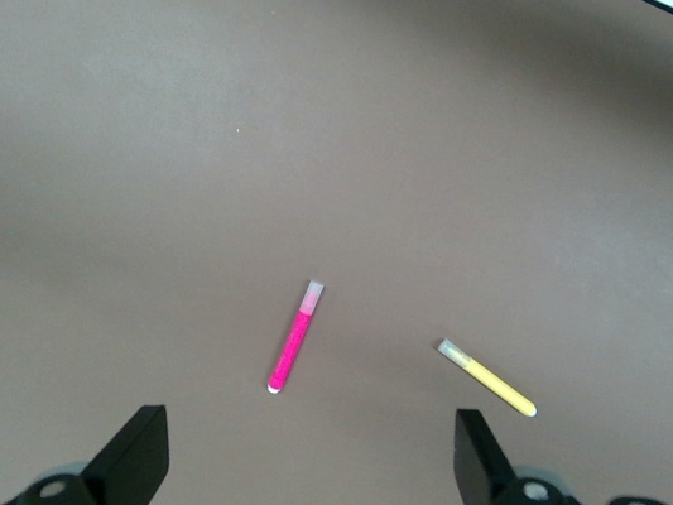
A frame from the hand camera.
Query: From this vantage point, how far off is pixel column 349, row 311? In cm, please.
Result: 54.9cm
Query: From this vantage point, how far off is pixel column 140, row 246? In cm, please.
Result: 54.6cm
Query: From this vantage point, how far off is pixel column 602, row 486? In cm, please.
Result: 56.2cm
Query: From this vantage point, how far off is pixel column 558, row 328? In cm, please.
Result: 54.7cm
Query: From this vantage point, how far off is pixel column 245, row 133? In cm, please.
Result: 53.3cm
